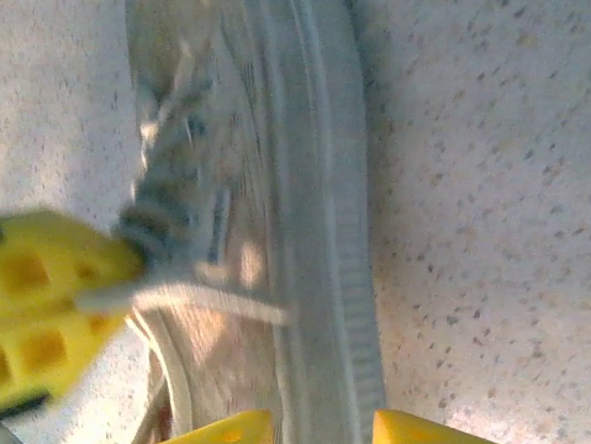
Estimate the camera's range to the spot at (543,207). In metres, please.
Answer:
About 0.159 metres from the camera.
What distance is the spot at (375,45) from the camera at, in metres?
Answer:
About 0.194 metres.
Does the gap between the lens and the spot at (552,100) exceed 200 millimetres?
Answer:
nope
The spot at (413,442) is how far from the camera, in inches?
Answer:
It's roughly 2.8 inches from the lens.
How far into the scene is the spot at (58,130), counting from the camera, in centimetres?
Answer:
I'd say 34.2 centimetres.
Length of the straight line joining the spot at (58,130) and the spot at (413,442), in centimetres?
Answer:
Roughly 33.9 centimetres.
